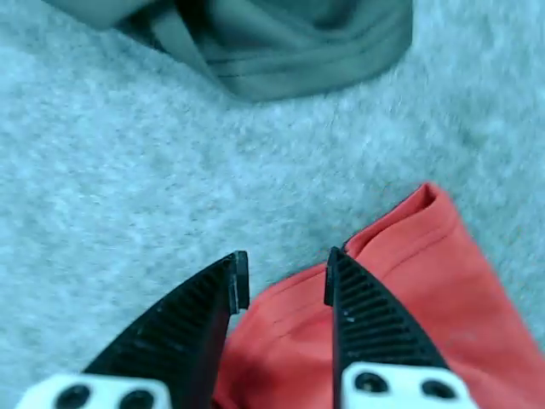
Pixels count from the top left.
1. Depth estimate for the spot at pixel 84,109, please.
approximately 0.15 m
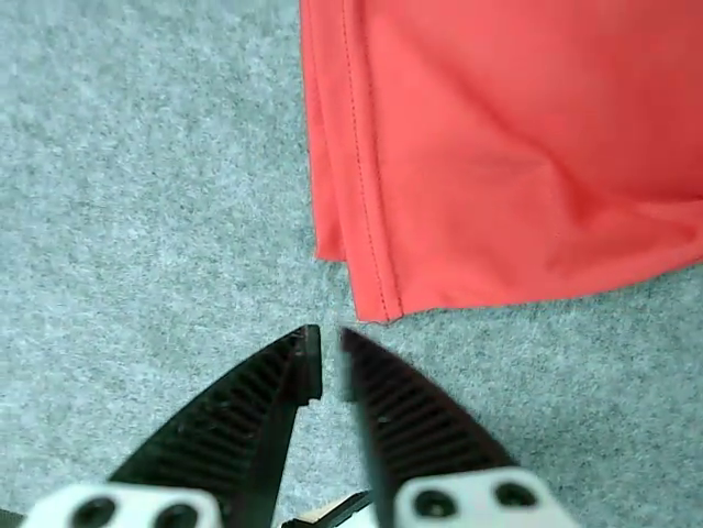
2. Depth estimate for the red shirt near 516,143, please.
approximately 0.19 m
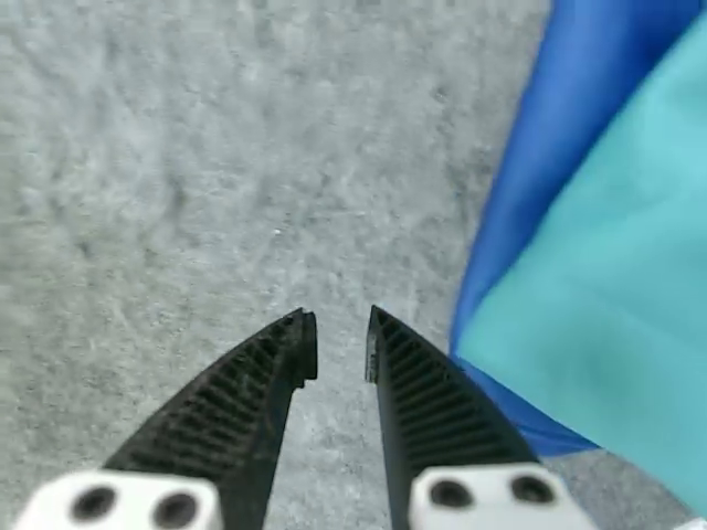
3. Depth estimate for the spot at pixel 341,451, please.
approximately 0.21 m
